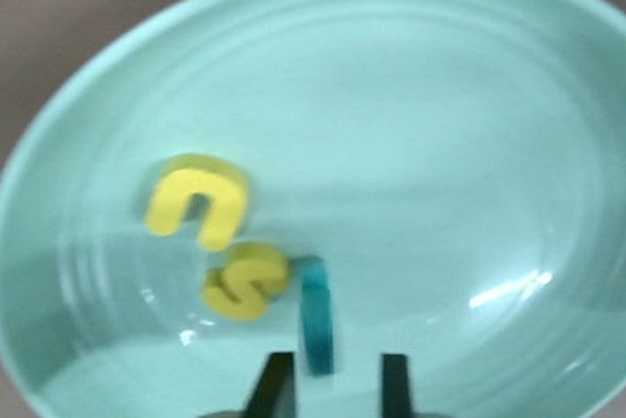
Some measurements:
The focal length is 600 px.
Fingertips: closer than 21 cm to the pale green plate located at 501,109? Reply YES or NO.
YES

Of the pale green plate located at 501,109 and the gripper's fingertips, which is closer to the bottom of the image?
the gripper's fingertips

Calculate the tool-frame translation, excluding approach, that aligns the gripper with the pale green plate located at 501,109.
right 4.4 cm, then up 7.7 cm

